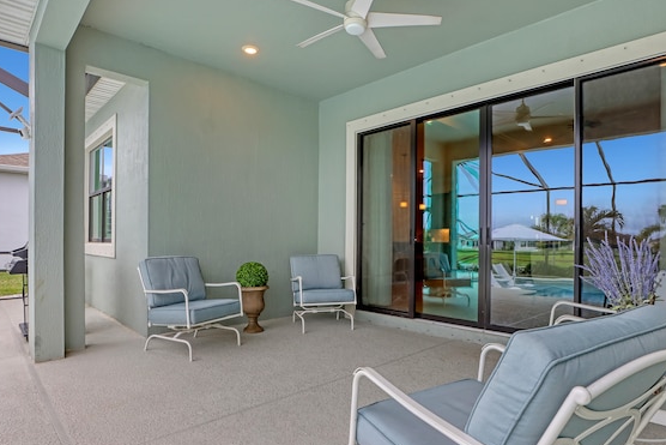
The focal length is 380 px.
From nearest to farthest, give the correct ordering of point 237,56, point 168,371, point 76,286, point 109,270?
point 168,371 < point 76,286 < point 237,56 < point 109,270

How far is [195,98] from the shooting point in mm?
4582

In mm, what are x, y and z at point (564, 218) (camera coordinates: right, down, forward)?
(2235, -33, 3570)

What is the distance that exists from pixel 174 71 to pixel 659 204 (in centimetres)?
495

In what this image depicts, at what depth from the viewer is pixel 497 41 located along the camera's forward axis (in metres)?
3.91

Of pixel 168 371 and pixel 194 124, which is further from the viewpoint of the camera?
pixel 194 124

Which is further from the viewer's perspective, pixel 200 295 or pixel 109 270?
pixel 109 270

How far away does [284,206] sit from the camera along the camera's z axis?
17.6 ft

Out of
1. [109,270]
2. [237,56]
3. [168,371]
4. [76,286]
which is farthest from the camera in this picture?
[109,270]

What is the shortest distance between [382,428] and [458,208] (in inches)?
136

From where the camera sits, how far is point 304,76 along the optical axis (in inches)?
193

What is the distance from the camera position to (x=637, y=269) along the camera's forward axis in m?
1.78

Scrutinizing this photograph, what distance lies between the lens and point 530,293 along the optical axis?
3.89 m

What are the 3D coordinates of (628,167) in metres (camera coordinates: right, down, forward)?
(2.55, -0.47, 3.18)

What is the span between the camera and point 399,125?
4911 millimetres

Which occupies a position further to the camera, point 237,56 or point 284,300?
point 284,300

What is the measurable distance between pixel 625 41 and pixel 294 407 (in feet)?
12.7

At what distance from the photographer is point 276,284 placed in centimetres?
525

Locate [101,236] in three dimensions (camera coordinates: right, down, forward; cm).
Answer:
(-354, 22, 592)

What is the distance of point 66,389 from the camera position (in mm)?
2746

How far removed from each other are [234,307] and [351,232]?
2.00 meters

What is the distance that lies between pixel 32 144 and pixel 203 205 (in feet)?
5.48

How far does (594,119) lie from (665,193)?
2.80ft
